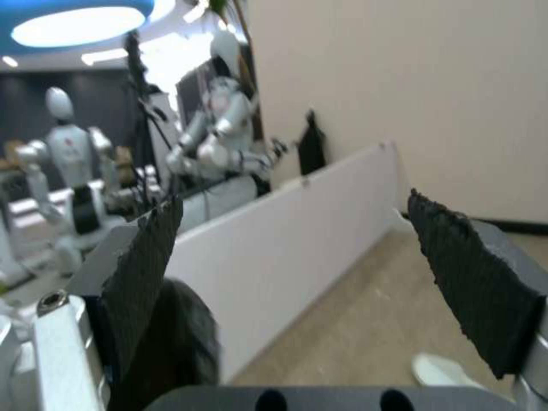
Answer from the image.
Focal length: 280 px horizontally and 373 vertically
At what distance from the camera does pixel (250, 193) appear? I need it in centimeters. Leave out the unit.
156.0
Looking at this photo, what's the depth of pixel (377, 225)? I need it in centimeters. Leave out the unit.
156.5
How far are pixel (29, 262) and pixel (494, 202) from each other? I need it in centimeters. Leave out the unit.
315.5
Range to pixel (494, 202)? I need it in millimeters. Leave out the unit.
1402
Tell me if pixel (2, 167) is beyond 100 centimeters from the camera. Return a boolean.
true
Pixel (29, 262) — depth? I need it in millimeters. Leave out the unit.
2158
